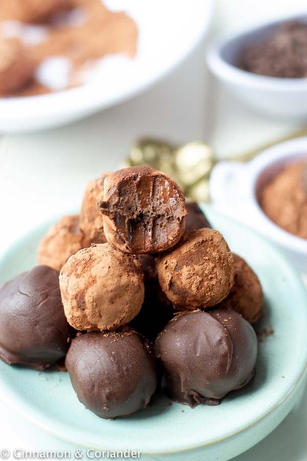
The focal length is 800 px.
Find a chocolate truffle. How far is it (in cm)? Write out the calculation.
Location: (205, 355)
Opposite edges: (162, 384), (250, 326)
Size in pixels = √((250 − 162)² + (384 − 326)²) = 105 px
Physical size ≈ 3.1 cm
Depth = focal length × physical size ÷ size in pixels = 800 × 3.1 ÷ 105 = 23.6 cm
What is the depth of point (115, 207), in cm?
23.5
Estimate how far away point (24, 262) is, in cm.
28.6
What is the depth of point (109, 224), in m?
0.24
